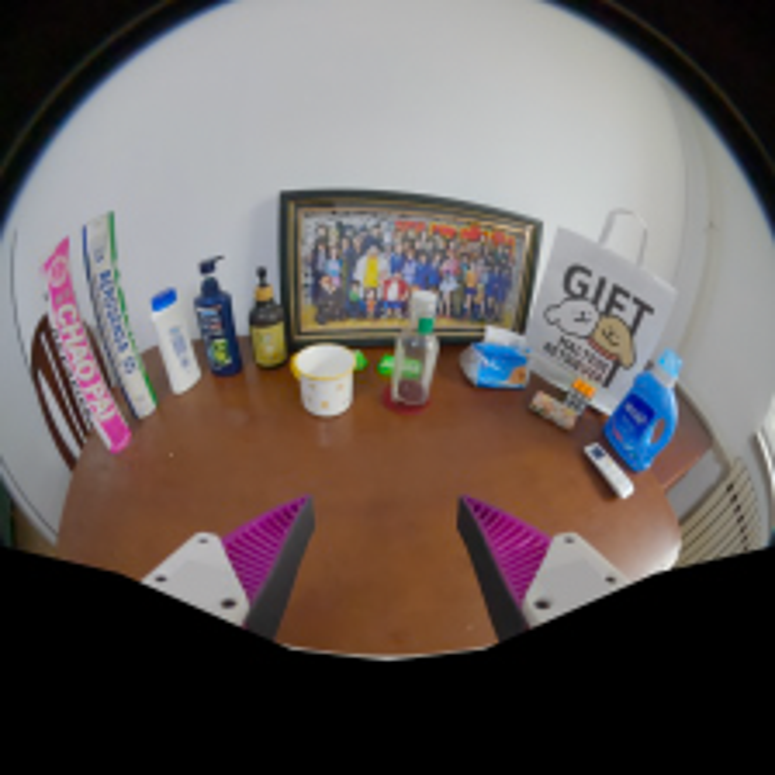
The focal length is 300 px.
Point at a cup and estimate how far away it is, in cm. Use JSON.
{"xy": [326, 378], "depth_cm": 44.0}
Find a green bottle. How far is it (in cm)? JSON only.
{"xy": [268, 320], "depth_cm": 51.6}
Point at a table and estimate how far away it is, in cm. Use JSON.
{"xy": [382, 520], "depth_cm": 36.1}
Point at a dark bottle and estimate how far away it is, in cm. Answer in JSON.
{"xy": [219, 326], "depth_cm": 48.0}
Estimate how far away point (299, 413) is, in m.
0.49
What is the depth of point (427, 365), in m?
0.43
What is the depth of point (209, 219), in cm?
49.3
